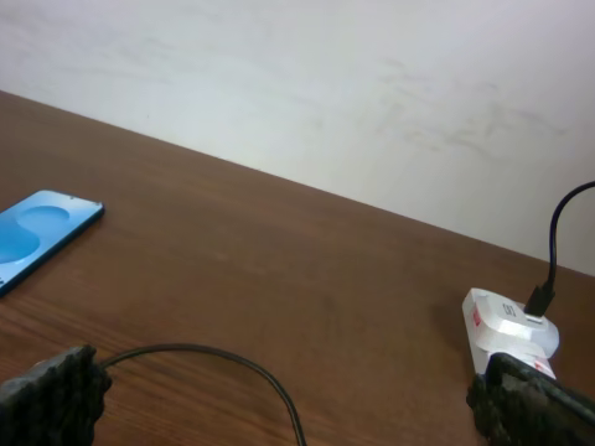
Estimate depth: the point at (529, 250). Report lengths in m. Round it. 0.61 metres.
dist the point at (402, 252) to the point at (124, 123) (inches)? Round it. 19 inches.
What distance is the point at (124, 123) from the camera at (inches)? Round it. 26 inches.
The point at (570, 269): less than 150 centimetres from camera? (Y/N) Y.
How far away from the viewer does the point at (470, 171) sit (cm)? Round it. 58 centimetres.
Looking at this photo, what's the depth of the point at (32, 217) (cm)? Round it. 39 centimetres.
